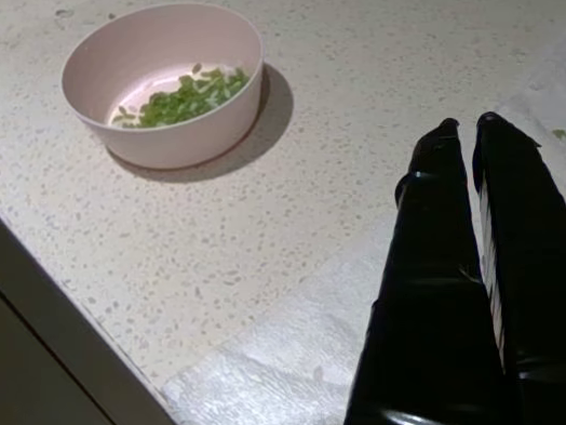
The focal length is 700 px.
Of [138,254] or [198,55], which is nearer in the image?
[138,254]

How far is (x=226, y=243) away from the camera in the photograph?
0.398m

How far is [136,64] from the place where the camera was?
1.585 ft

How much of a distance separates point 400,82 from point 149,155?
0.547 feet

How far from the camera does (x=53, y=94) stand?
0.502m

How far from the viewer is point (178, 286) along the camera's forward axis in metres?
0.387

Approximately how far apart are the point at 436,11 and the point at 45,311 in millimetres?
483

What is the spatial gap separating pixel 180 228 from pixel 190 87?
0.361 ft

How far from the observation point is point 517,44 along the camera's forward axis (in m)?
0.465

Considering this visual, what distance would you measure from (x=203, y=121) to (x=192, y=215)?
0.055 m

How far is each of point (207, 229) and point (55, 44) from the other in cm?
22.2

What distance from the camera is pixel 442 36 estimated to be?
48.3cm

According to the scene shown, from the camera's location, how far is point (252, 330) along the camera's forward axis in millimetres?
357

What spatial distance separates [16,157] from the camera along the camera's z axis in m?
0.468

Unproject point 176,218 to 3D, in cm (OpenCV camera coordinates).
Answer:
(-5.9, 0.3, 41.5)

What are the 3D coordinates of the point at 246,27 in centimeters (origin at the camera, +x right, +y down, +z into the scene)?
(-2.3, -11.9, 45.3)

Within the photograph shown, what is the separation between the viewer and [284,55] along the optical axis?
49.6 cm

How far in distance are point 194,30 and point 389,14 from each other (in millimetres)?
142

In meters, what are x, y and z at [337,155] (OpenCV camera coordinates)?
(0.034, -0.035, 0.426)

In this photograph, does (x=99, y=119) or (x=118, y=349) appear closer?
(x=118, y=349)

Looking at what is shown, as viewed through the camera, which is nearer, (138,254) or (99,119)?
(138,254)
